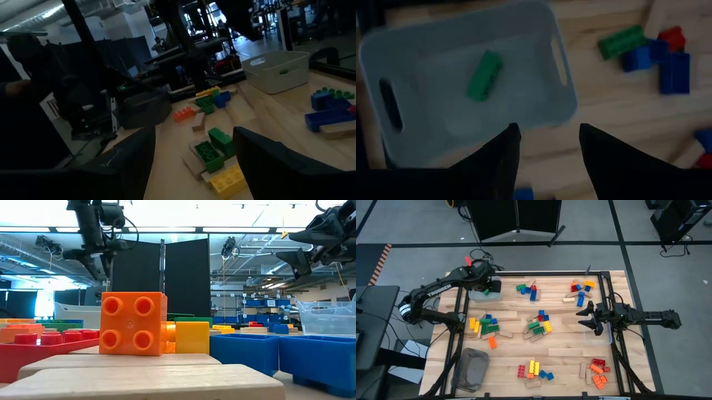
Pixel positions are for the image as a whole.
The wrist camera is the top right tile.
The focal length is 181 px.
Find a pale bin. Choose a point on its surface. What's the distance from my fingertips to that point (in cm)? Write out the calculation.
Where the fingertips would meet: pixel (551, 133), depth ≈ 11.0 cm
Pale bin: pixel (564, 105), depth ≈ 22.1 cm
Ahead = object depth - fingertip depth = 22.1 - 11.0 = 11.1 cm
Right of the fingertips ≈ 2.6 cm
Down from the fingertips ≈ -1.4 cm
Distance = √(ahead² + right² + down²) = √(11.1² + 2.6² + (-1.4)²) = 11.5 cm
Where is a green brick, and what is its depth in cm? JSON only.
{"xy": [484, 75], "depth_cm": 22.7}
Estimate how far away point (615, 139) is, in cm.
8.3
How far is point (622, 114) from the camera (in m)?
0.286
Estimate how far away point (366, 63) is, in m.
0.171
